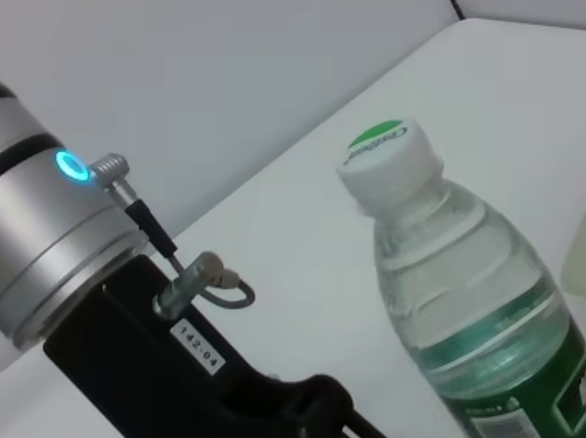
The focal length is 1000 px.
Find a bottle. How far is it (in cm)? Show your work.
Position in the image: (489, 357)
Edges: (421, 371), (554, 280)
Span in the image = √((554 − 421)² + (371 − 280)²) = 161 px
Real span ≈ 5.8 cm
Distance = focal length × real span ÷ span in the image = 1000 × 5.8 ÷ 161 = 36.0 cm
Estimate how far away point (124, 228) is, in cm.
35.5
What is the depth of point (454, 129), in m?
0.739
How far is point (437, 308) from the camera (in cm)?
34.9
